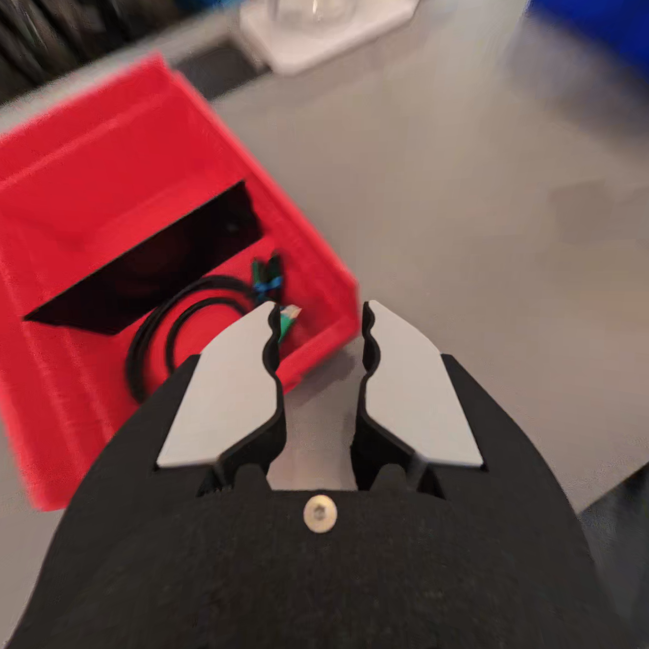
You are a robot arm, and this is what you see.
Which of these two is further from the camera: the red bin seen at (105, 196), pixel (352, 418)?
The red bin seen at (105, 196)
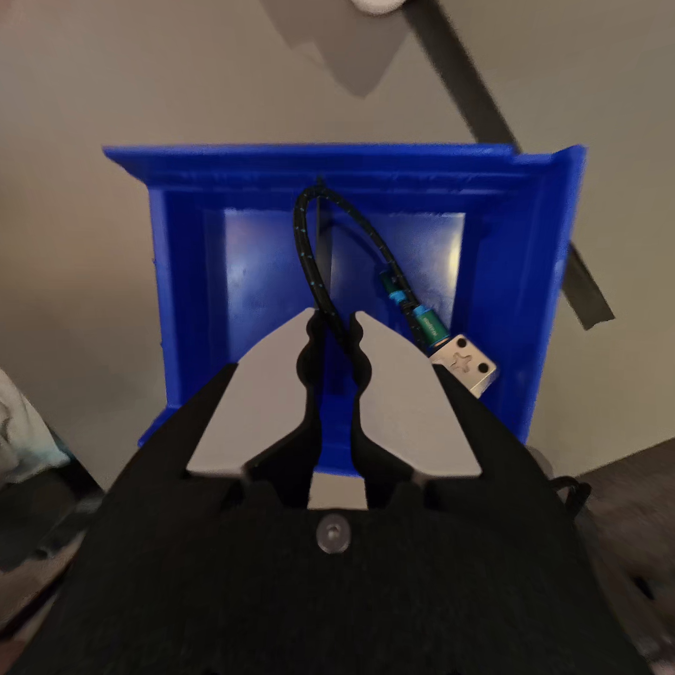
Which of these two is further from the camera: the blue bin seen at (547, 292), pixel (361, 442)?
The blue bin seen at (547, 292)
